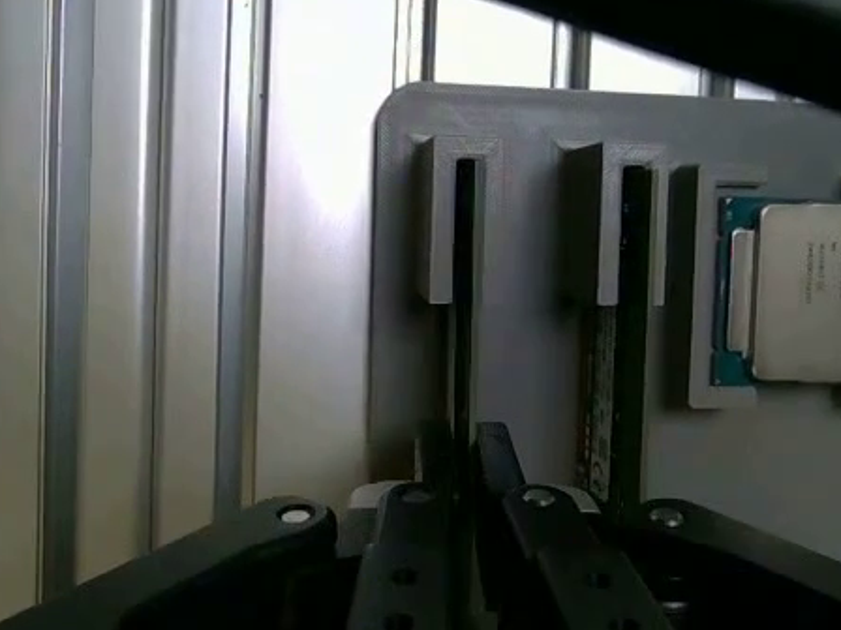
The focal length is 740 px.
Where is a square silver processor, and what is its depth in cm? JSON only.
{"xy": [830, 257], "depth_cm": 17.3}
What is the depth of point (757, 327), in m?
0.172
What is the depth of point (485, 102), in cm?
17.8
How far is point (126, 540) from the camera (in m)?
0.174
